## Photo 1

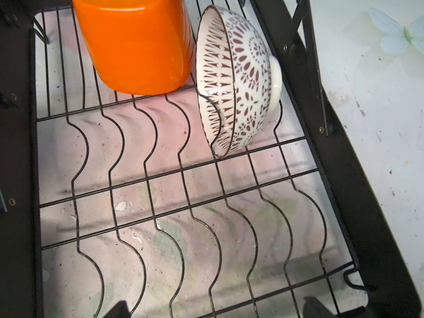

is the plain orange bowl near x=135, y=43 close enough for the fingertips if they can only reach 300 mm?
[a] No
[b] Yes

b

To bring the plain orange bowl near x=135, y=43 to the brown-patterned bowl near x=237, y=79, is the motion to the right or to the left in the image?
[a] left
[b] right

b

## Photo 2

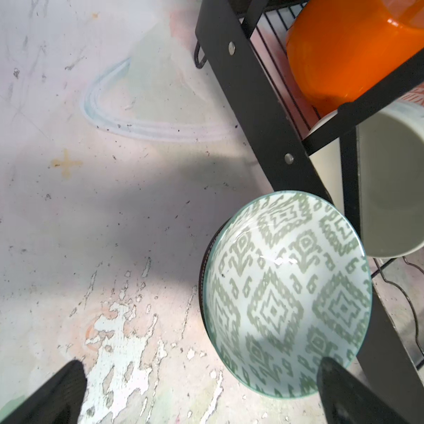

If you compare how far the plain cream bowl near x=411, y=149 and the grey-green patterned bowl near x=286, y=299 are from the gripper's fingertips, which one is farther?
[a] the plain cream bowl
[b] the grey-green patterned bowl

a

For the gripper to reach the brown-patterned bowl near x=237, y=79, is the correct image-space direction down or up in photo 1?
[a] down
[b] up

b

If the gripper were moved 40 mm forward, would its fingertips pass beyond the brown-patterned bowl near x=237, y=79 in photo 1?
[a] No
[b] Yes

a

